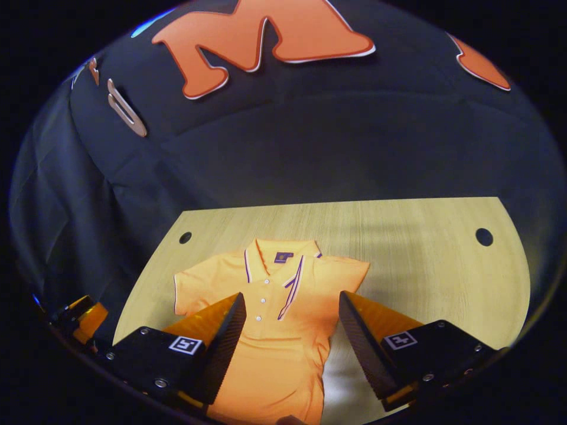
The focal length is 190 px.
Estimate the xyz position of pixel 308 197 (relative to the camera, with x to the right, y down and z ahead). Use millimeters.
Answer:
(62, -42, 463)

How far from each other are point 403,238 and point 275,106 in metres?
0.365

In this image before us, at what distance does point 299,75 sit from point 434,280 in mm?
438

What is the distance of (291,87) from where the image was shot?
0.792 feet

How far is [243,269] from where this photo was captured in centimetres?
38.8

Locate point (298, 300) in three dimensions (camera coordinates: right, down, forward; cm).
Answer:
(2.4, 16.2, 27.9)

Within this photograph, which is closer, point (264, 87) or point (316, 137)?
point (264, 87)

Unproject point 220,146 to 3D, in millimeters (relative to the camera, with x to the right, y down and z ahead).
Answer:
(-143, -171, 390)

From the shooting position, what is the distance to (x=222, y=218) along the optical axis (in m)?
0.554

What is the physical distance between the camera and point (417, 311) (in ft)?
0.669

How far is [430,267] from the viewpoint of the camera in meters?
0.249

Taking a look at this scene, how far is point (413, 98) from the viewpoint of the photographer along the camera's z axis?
0.618 feet

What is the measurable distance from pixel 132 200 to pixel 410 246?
956 millimetres

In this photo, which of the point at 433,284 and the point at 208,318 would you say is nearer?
the point at 208,318

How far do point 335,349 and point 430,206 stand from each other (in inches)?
15.24

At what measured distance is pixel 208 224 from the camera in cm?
55.6

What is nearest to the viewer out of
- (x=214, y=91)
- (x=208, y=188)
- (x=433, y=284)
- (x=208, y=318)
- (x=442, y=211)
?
(x=208, y=318)

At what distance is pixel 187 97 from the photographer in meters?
0.275

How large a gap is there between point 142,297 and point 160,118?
0.566m

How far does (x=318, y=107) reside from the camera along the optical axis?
0.865 feet

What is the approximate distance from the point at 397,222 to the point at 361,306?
30.8cm

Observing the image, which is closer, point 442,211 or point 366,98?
point 366,98

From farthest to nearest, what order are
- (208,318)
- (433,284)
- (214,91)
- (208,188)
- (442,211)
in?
1. (208,188)
2. (442,211)
3. (214,91)
4. (433,284)
5. (208,318)
